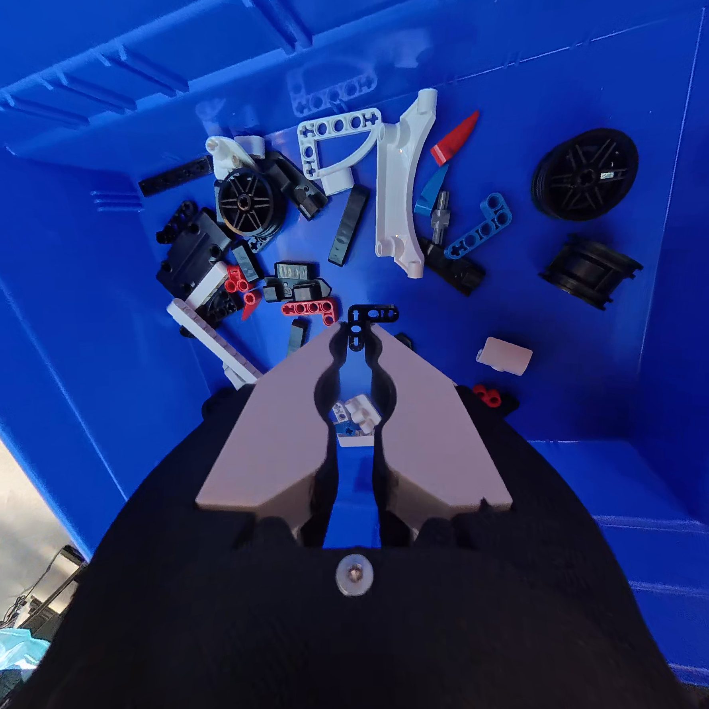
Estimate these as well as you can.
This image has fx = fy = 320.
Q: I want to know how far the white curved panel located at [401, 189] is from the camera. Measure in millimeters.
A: 150 mm, roughly.
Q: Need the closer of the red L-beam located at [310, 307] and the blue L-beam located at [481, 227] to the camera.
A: Looks like the blue L-beam.
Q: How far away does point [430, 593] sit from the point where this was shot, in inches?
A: Its depth is about 1.9 in.
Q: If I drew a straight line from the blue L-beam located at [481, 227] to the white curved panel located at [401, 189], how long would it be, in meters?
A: Somewhere around 0.041 m.
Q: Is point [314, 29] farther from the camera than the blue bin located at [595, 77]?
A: No
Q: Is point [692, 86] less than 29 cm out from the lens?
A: Yes
